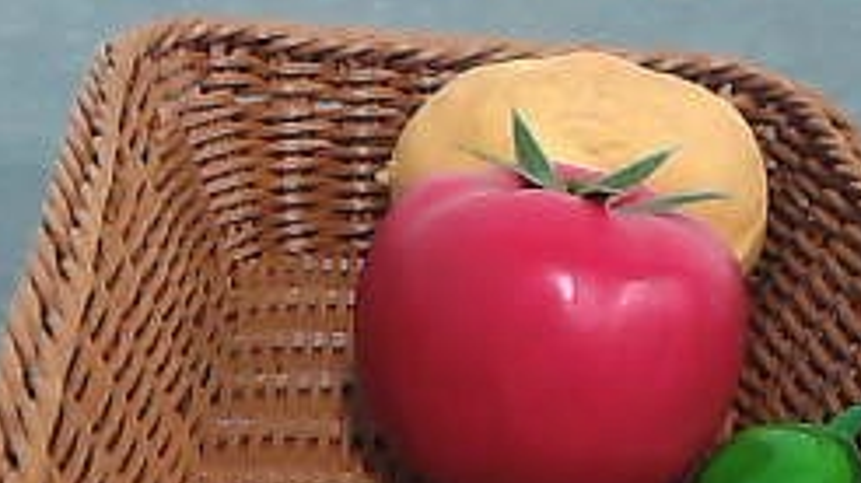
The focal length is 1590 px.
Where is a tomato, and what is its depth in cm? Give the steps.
Location: (547, 330)
Edges: (360, 311), (732, 394)
Size in pixels = √((732 − 360)² + (394 − 311)²) = 381 px
Real size ≈ 7.8 cm
Distance = focal length × real size / size in pixels = 1590 × 7.8 / 381 = 32.6 cm
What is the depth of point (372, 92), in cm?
43.3
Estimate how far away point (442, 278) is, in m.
0.317
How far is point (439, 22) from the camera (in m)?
0.645
